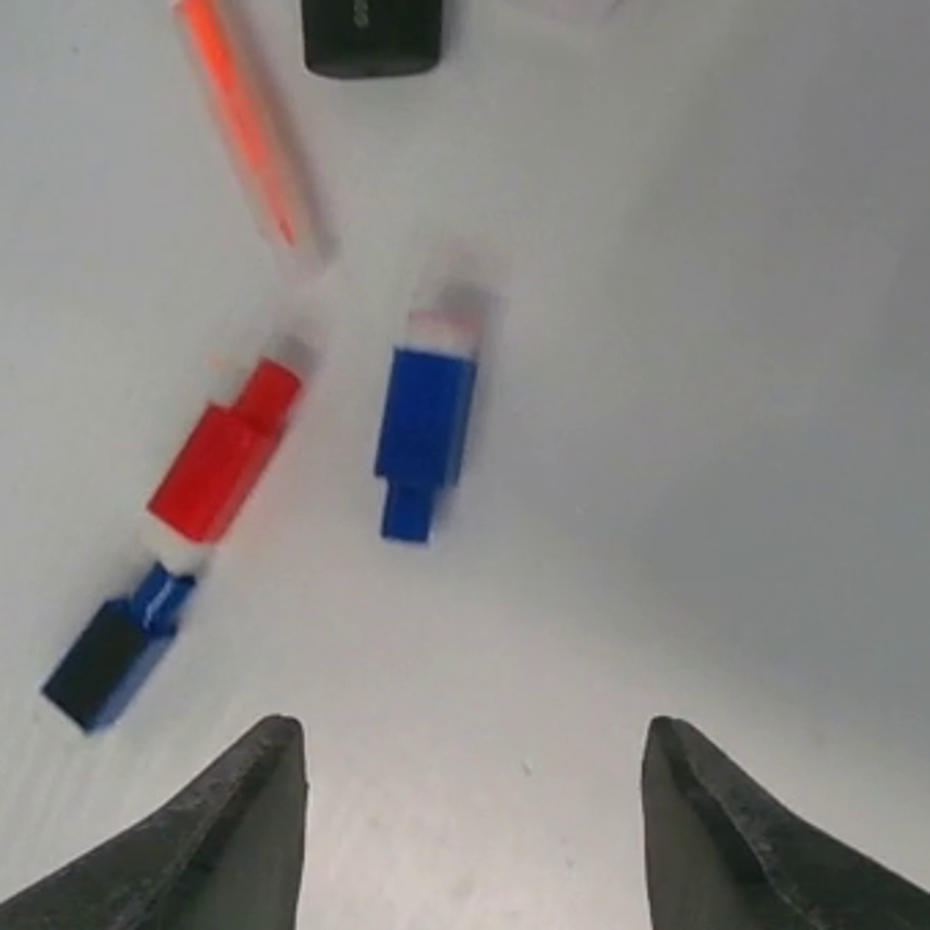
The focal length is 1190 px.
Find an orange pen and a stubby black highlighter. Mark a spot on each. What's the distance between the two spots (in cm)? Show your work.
Orange pen: pixel (231, 80), depth ~ 21.0 cm
Stubby black highlighter: pixel (385, 42), depth ~ 19.8 cm
Gap across the image ~ 2.8 cm
Depth gap = 21.0 - 19.8 = 1.2 cm
Distance = sqrt(gap across the image**2 + depth gap**2) = sqrt(2.8**2 + 1.2**2) = 3.0 cm
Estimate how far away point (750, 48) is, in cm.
19.3
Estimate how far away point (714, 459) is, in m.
0.202
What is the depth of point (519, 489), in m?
0.210
